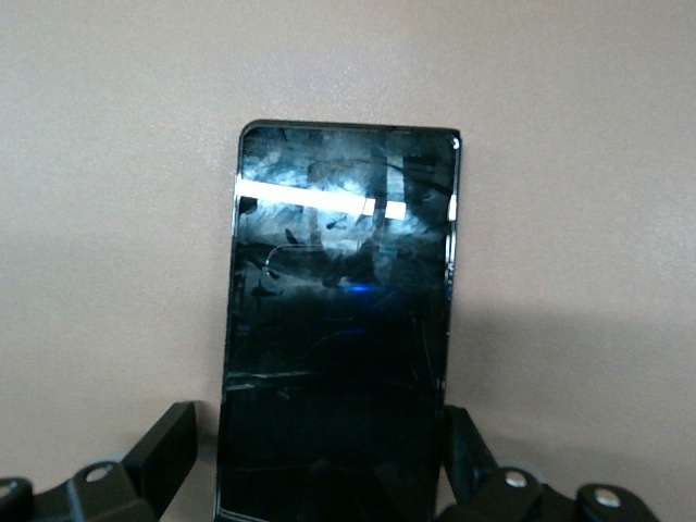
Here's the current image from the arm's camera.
Operator: What about the phone seen at (344, 220), within 12 centimetres of the jaw tips? Reply YES or NO.
Robot: YES.
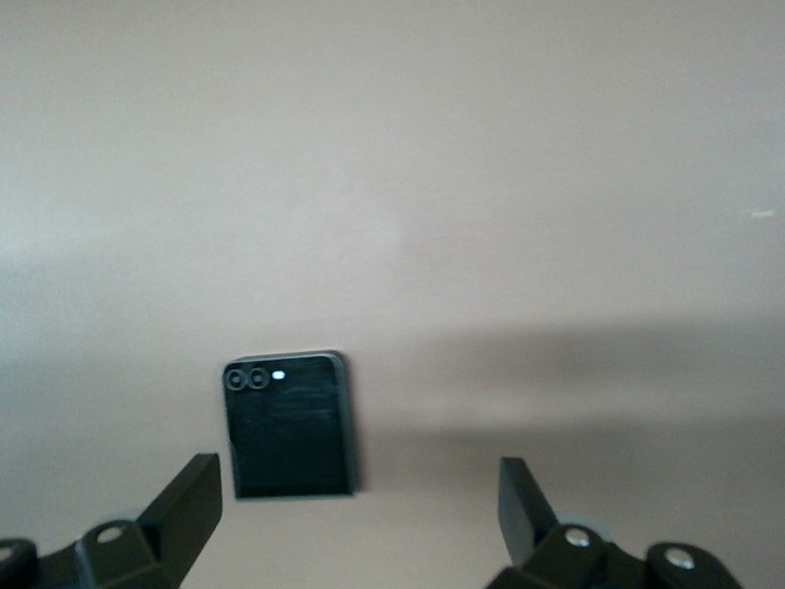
Operator: What about the phone seen at (287, 399), within 30 centimetres of the jaw tips? Reply YES or NO.
Robot: YES.
